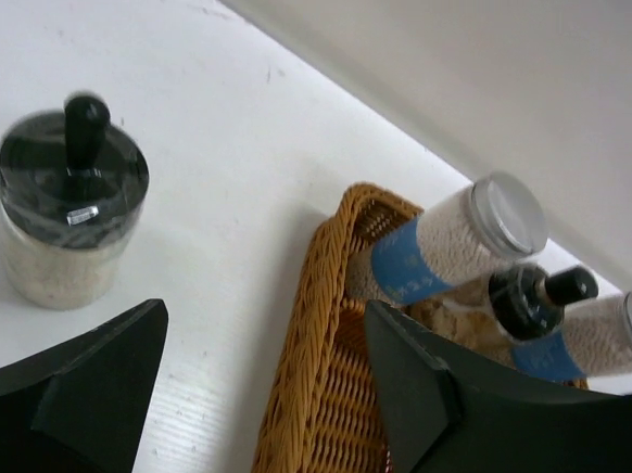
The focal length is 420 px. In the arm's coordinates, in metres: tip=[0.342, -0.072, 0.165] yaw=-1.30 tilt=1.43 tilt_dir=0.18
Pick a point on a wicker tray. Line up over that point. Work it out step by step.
Wicker tray: at (323, 464)
Spot straight below the gripper: (148, 394)
Error right in the image ≈ 0.123 m
Error up in the image ≈ -0.036 m
Image right, in the arm's axes = (cos(yaw), sin(yaw)) = (cos(-1.30), sin(-1.30)) = (0.267, -0.964)
Image up, in the arm's axes = (-sin(yaw), cos(yaw)) = (0.964, 0.267)
Move = error right × image right + error up × image up = 0.123 × (0.267, -0.964) + (-0.036) × (0.964, 0.267) = (-0.002, -0.128) m
Target = tip + move = (0.342, -0.072) + (-0.002, -0.128) = (0.340, -0.200) m
Distance to move = √((-0.002)² + (-0.128)²) = 0.128 m
Lined up already (within 0.02 m)? 0.128 ≥ 0.02, so no
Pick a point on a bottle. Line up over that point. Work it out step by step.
Bottle: at (489, 226)
Spot straight below the gripper: (148, 394)
Error right in the image ≈ 0.149 m
Error up in the image ≈ 0.084 m
Image right, in the arm's axes = (cos(yaw), sin(yaw)) = (cos(-1.30), sin(-1.30)) = (0.267, -0.964)
Image up, in the arm's axes = (-sin(yaw), cos(yaw)) = (0.964, 0.267)
Move = error right × image right + error up × image up = 0.149 × (0.267, -0.964) + 0.084 × (0.964, 0.267) = (0.121, -0.121) m
Target = tip + move = (0.342, -0.072) + (0.121, -0.121) = (0.463, -0.193) m
Distance to move = √(0.121² + (-0.121)²) = 0.171 m
Lined up already (within 0.02 m)? 0.171 ≥ 0.02, so no
